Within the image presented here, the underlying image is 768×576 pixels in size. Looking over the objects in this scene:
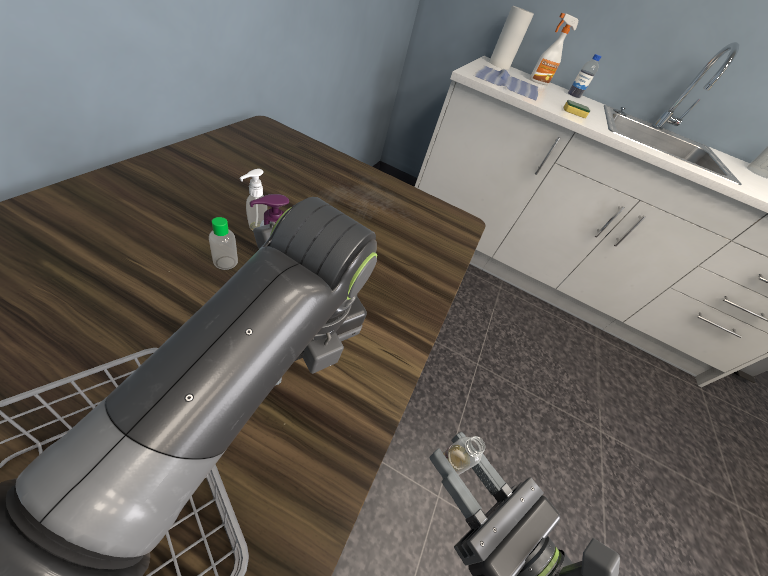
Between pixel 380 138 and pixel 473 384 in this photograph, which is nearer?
pixel 473 384

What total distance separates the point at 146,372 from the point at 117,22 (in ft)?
2.764

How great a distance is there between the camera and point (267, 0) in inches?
36.15

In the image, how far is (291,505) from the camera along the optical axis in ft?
1.258

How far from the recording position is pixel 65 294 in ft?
1.595

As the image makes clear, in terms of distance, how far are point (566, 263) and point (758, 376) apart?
1.513 meters

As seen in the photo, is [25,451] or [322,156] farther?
[322,156]

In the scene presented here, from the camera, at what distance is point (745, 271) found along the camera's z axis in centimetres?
137.6

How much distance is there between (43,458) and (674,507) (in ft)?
6.278

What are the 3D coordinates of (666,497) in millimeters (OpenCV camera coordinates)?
(1143, 847, 1310)

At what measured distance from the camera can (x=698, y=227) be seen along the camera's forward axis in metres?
1.354

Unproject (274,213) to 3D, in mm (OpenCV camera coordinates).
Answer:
(-171, -116, 504)

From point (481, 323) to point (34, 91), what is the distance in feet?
5.534

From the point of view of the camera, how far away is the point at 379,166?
2431 mm

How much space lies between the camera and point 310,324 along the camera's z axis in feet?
0.689

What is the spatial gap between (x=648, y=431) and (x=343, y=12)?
2.223 meters

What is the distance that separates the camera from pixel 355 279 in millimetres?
230

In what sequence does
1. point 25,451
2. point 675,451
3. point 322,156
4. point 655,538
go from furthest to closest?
1. point 675,451
2. point 655,538
3. point 322,156
4. point 25,451

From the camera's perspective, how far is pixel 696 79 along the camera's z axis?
1445 mm

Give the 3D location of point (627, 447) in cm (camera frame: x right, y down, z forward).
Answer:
(106.8, 69.9, 141.9)

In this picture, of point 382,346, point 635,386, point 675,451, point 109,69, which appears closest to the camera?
point 382,346

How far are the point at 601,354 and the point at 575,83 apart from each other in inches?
55.16

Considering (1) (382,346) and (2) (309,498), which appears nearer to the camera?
(2) (309,498)
